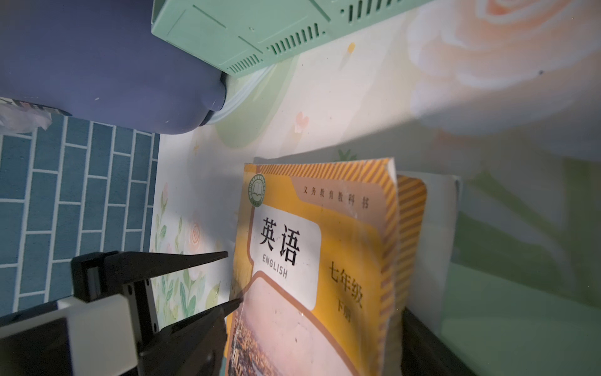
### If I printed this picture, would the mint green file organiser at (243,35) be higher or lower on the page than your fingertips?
Higher.

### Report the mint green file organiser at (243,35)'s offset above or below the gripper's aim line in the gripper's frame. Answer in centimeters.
Up 11.8 centimeters.

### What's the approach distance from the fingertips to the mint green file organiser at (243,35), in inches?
5.7 inches.

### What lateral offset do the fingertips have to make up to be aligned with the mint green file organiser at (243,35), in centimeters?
Left 5.0 centimeters.

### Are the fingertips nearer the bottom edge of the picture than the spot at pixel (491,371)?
No.

